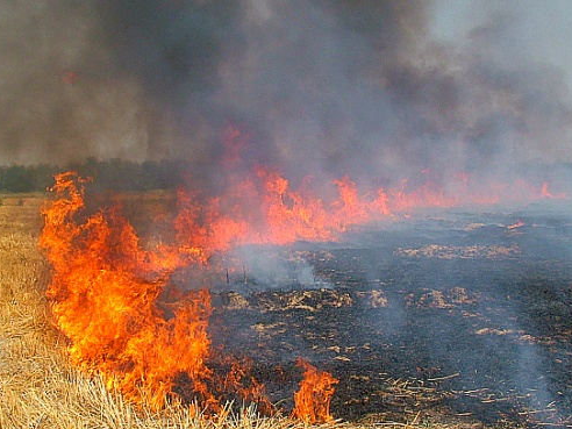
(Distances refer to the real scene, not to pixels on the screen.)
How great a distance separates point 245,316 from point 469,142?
30.7 meters

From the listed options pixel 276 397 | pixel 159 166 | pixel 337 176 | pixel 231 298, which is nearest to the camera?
pixel 276 397

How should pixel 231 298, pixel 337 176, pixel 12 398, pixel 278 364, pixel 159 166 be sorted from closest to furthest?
pixel 12 398
pixel 278 364
pixel 231 298
pixel 159 166
pixel 337 176

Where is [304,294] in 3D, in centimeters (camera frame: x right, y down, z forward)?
(40, 176, 1139)

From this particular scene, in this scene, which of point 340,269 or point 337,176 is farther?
point 337,176

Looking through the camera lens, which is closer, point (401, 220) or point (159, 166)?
point (159, 166)

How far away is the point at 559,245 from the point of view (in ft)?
62.2

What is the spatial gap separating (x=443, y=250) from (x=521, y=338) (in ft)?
31.7

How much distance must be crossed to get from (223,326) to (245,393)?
10.5ft

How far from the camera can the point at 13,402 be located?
5.11 metres

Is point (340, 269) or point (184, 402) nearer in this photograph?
point (184, 402)

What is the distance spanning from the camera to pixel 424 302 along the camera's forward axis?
1065 cm

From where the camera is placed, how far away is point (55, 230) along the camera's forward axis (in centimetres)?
1160

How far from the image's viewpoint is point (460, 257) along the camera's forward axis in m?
16.4

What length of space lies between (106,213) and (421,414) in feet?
30.1

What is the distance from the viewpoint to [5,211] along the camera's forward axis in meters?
33.4

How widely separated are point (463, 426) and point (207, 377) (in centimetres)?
315

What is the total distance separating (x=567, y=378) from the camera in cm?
660

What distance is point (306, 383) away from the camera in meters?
6.46

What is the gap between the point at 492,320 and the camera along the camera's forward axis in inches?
367

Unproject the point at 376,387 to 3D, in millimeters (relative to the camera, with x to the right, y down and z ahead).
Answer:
(1115, 2144, 6382)

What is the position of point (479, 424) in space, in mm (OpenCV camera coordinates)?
(2015, 2192, 5335)

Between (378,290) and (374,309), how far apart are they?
1.64 metres
